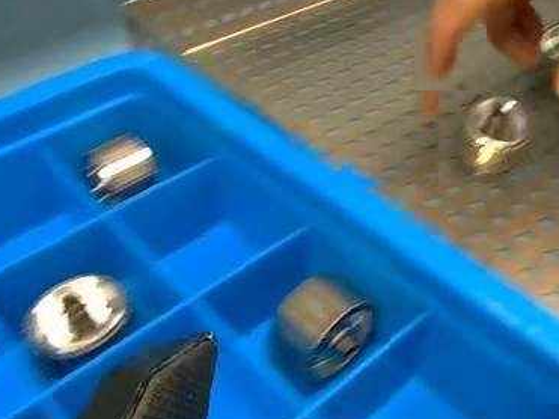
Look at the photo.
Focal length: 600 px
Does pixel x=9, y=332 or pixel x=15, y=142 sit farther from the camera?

In this photo, of pixel x=9, y=332 and pixel x=15, y=142, the more distant one is pixel x=15, y=142.

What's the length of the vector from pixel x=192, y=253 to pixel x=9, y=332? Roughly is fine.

The distance from pixel x=192, y=253 to pixel x=9, y=332 is 77 mm.

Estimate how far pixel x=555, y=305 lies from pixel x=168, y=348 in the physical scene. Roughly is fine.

The real-world distance between pixel x=168, y=348 and pixel x=555, y=305 is approximately 208 mm.

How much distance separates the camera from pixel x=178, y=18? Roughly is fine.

Pixel x=178, y=18 sits 418 mm from the camera.

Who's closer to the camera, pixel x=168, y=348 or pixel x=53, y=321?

Measured from the camera, the closer of pixel x=168, y=348 and pixel x=53, y=321 is pixel x=168, y=348.

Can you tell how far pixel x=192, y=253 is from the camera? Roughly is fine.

The picture puts pixel x=192, y=253 at a depth of 264 mm.

